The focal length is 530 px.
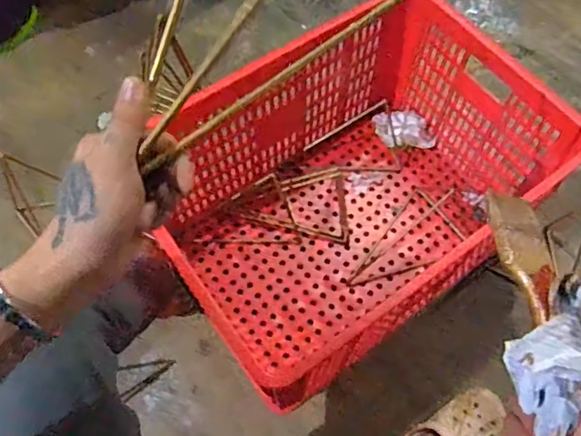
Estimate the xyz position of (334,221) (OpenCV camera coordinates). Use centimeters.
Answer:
(8.5, 0.7, 103.4)

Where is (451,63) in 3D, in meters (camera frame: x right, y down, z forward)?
(0.286, -0.275, 0.936)

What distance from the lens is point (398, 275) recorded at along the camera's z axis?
0.98 meters

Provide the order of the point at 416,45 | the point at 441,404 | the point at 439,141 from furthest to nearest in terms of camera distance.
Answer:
the point at 439,141
the point at 416,45
the point at 441,404

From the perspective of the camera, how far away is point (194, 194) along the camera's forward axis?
971 mm

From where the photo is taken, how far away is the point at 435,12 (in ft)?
2.94

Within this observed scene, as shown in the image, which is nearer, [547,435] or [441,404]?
[547,435]

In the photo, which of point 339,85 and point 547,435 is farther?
point 339,85

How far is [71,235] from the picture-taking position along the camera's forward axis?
1.040 feet

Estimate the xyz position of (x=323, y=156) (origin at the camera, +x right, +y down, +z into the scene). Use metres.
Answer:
(0.069, -0.127, 1.101)

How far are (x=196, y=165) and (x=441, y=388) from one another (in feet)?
1.89

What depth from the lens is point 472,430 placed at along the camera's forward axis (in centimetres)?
82.6

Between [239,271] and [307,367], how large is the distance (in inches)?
8.50

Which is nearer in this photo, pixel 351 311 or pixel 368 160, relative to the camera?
pixel 351 311

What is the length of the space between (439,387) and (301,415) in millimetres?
248

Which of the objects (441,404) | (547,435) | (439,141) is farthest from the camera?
(439,141)

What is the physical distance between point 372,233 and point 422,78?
1.048 ft

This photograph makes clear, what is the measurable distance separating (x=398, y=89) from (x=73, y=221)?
906mm

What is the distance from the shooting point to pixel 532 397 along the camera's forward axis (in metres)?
0.38

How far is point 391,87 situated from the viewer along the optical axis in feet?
3.65

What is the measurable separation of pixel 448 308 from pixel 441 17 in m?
0.51

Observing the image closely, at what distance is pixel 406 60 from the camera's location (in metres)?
1.03

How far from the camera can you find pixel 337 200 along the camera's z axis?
1.05 meters
